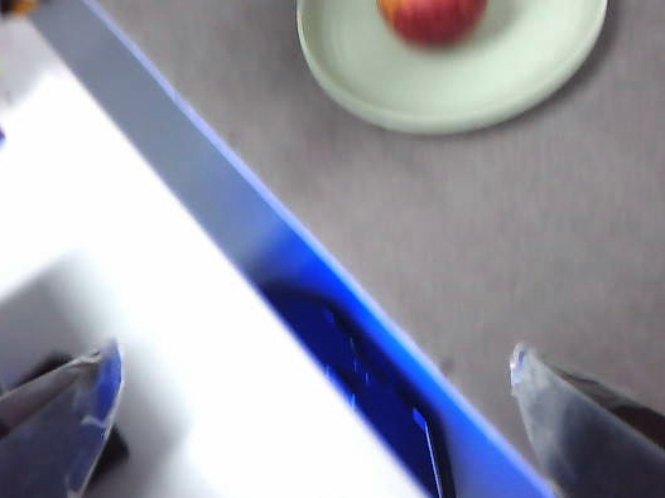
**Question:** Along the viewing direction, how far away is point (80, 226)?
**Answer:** About 16.0 inches

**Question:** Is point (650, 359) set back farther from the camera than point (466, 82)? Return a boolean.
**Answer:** False

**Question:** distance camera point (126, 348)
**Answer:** About 14.8 inches

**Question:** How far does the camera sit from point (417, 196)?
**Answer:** About 14.4 inches

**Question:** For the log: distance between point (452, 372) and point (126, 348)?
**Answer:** About 8.3 inches

